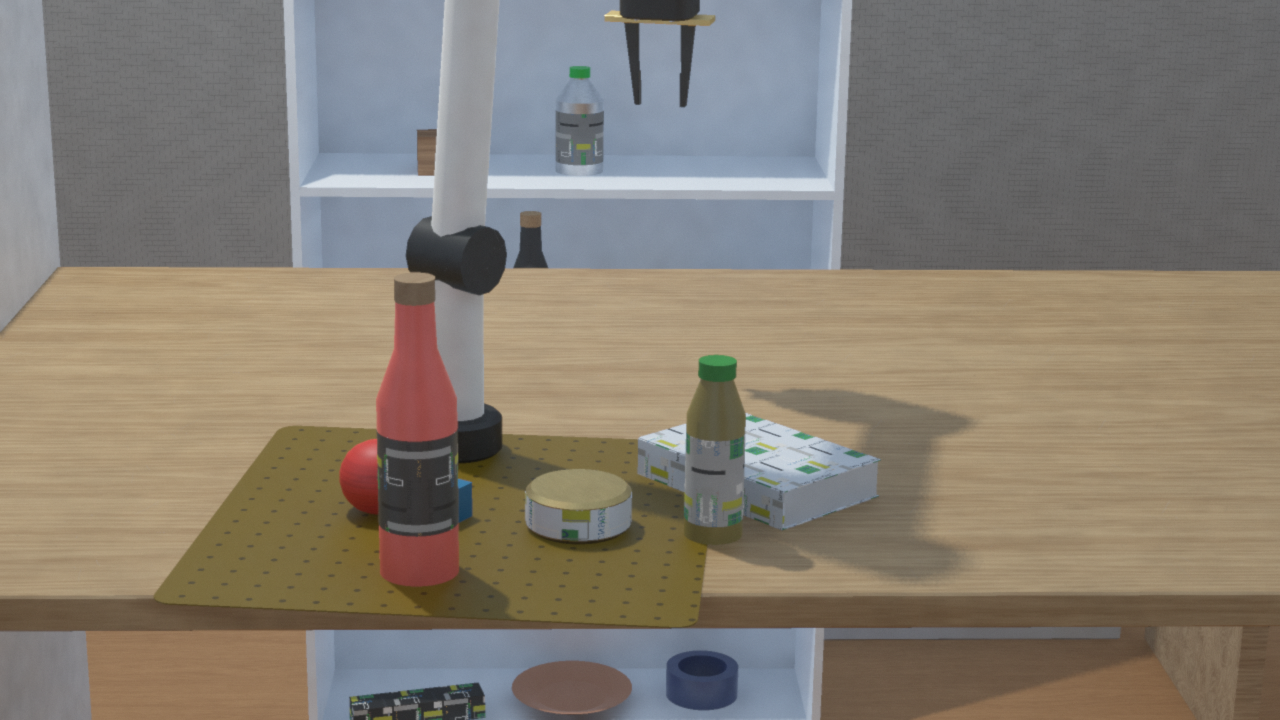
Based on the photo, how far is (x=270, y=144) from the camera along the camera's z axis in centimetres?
464.7

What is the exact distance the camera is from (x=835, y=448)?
5.825ft

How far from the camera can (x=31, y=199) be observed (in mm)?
2319

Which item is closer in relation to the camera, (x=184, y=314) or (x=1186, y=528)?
(x=1186, y=528)

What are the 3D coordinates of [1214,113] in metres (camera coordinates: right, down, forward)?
(1.291, -0.554, 4.698)

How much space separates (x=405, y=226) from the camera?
3103 millimetres

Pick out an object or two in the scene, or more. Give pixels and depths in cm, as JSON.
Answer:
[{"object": "book", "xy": [775, 472], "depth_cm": 171.7}, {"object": "bottle", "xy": [715, 455], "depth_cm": 163.1}]

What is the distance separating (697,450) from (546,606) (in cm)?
18.8

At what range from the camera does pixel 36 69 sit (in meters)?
2.341

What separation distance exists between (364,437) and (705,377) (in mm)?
400

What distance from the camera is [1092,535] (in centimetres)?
168.7

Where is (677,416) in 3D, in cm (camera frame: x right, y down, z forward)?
(3.5, 5.3, 195.7)

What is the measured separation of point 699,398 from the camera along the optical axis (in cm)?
163.0

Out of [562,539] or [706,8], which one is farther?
[706,8]

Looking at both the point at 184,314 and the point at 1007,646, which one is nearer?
the point at 184,314

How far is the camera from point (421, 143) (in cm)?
291.1

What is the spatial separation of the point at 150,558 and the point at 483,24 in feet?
1.689

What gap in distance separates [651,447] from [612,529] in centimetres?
14.8
